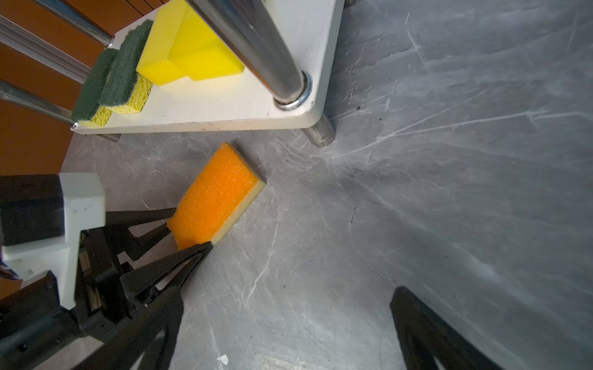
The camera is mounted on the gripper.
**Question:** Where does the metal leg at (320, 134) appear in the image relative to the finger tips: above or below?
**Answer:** The metal leg at (320, 134) appears above the finger tips in the image.

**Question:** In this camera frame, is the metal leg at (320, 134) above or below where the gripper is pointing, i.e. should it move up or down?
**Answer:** In the picture, up.

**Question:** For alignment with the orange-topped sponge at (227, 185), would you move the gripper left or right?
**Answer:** Left, I think.

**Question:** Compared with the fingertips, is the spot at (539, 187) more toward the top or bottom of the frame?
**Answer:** The spot at (539, 187) is nearer the top of the frame than the fingertips.

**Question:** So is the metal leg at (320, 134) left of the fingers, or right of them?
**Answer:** Right, no doubt.

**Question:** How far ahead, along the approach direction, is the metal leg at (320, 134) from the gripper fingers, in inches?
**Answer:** Close to 4.6 inches.

